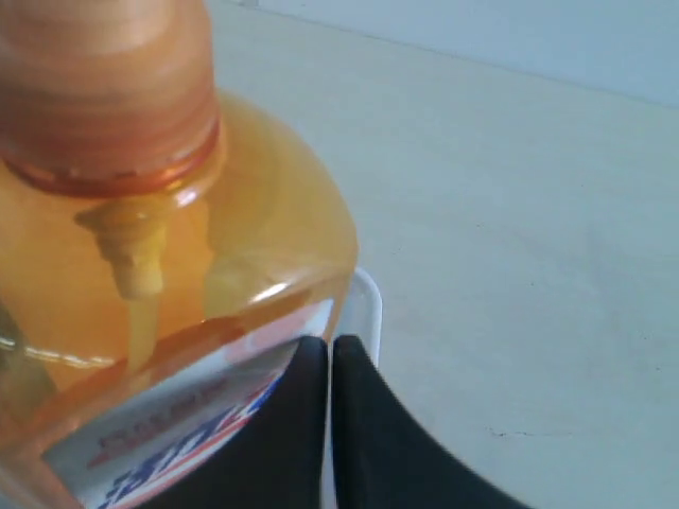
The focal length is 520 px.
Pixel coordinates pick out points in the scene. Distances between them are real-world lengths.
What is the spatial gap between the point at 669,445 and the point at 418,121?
0.320 meters

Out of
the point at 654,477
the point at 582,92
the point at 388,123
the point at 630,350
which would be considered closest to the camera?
the point at 654,477

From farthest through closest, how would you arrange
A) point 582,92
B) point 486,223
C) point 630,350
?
point 582,92
point 486,223
point 630,350

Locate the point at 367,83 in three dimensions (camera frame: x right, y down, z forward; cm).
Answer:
(3.0, -15.0, 52.8)

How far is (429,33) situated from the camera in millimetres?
545

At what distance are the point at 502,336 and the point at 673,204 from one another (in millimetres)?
239

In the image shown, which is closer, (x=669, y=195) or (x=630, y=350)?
(x=630, y=350)

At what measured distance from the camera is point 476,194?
0.440m

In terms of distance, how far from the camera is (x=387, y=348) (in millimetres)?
332

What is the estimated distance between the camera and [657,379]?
1.134 feet

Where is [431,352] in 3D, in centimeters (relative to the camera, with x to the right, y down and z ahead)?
(6.0, 7.7, 33.5)

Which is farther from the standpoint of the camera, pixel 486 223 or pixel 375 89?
pixel 375 89

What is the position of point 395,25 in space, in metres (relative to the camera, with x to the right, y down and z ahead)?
(0.059, -0.213, 0.545)

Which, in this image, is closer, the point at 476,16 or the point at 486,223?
the point at 486,223

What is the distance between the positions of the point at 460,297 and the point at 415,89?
0.826ft

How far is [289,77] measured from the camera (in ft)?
1.686

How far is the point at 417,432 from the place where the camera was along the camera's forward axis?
79 millimetres

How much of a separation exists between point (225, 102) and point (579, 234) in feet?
1.060

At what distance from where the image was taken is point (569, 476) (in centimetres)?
29.5

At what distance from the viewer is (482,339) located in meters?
0.347

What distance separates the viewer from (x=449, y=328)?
349 mm

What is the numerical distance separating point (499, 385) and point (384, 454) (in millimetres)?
279

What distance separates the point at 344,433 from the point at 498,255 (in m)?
0.337
